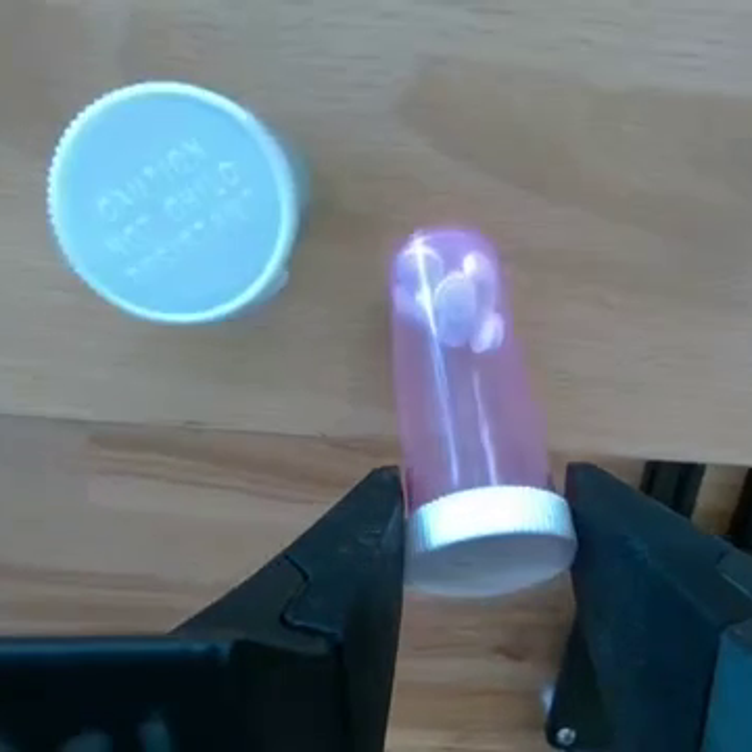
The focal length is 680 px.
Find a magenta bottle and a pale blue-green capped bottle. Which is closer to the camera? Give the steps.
Magenta bottle: at (464, 397), depth ≈ 10.7 cm
Pale blue-green capped bottle: at (174, 203), depth ≈ 7.4 cm
Compare the depths: 7.4 < 10.7
Answer: pale blue-green capped bottle
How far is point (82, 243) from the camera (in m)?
0.074
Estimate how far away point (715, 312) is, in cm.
15.2
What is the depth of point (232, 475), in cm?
31.4
